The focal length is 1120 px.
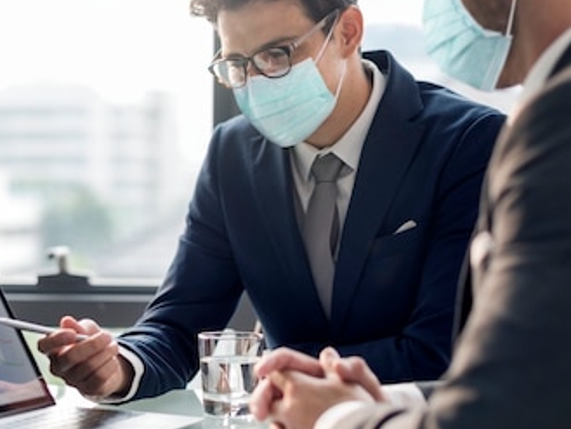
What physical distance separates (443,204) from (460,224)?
6 cm

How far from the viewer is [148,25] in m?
3.10

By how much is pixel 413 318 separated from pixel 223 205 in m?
0.45

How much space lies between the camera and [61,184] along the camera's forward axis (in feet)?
10.4

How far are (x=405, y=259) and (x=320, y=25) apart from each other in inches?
19.3

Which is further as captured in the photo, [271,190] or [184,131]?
[184,131]

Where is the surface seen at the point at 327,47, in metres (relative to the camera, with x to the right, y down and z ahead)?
(0.08, -0.32, 2.17)

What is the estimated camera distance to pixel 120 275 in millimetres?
3189

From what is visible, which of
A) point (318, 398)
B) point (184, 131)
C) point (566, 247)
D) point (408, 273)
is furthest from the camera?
point (184, 131)

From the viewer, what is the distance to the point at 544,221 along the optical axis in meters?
0.95

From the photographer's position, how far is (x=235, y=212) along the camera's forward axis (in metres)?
2.16

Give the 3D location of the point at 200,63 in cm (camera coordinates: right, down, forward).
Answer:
(-23, -42, 309)

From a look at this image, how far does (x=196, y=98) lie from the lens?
3080 millimetres

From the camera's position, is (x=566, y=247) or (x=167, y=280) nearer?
(x=566, y=247)

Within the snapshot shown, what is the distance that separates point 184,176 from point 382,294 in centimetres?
122

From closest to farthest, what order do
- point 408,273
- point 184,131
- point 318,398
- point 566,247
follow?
point 566,247, point 318,398, point 408,273, point 184,131

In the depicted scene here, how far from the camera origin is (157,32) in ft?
10.1

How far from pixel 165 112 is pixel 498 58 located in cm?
181

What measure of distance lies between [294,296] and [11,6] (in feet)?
4.94

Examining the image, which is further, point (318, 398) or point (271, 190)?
point (271, 190)

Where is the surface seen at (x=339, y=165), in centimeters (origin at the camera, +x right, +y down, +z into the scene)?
(10, -9, 217)

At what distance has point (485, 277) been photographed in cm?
109

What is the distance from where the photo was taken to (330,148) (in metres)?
2.19
